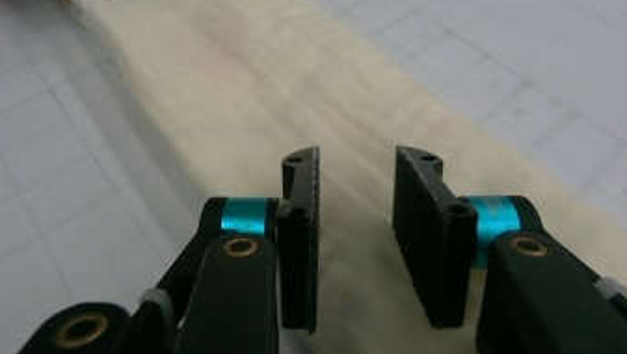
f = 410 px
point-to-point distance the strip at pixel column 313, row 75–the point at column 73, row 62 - 3.9 in.
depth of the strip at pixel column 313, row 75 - 5.8 in.
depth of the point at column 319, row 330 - 4.1 in.
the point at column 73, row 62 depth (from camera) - 6.4 in.
